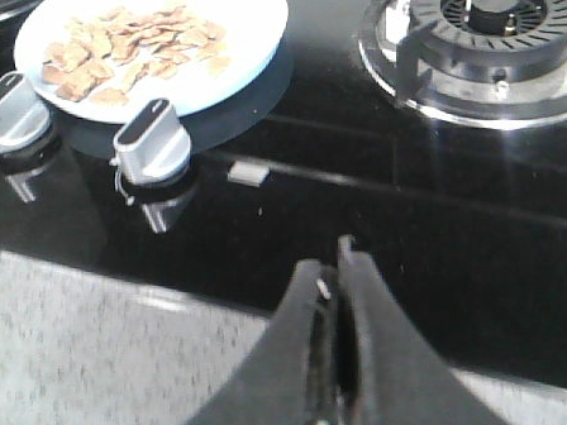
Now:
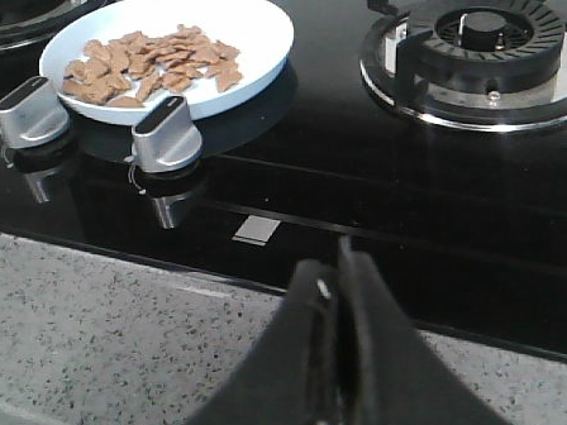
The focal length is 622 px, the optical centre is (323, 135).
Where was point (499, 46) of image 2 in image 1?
[509, 27]
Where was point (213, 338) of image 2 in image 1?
[206, 369]
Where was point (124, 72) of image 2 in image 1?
[106, 57]
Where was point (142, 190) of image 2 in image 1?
[129, 198]
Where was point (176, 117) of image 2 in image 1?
[161, 123]
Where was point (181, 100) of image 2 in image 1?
[166, 103]
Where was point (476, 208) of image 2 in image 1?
[480, 219]
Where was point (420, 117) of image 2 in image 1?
[423, 110]
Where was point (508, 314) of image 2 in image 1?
[512, 345]
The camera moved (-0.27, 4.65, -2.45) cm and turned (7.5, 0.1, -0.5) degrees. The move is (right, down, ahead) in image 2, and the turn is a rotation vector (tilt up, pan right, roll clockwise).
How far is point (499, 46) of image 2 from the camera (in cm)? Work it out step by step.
Same point in image 1: (509, 27)
Lens distortion: small
Corrected for the turn = (509, 27) rotated by (-7.5, -0.1, 0.5) degrees = (506, 111)
Disparity in y = 111 - 46 = 65 px
Pixels from centre = 111 - 135 = -24 px
Depth = (focal length * move down - pixels from centre * move ahead) / disparity = (622 * 4.65 - (-24) * (-2.45)) / 65 = (2892.3 - 58.8) / 65 = 2833.5 / 65 = 43.6 cm
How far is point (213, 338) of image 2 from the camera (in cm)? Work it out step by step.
Same point in image 1: (206, 369)
Lens distortion: small
Corrected for the turn = (206, 369) rotated by (-7.5, -0.1, 0.5) degrees = (195, 466)
Disparity in y = 466 - 338 = 128 px
Pixels from centre = 466 - 135 = 331 px
Depth = (focal length * move down - pixels from centre * move ahead) / disparity = (622 * 4.65 - 331 * (-2.45)) / 128 = (2892.3 - (-810.95)) / 128 = 3703.25 / 128 = 28.9 cm
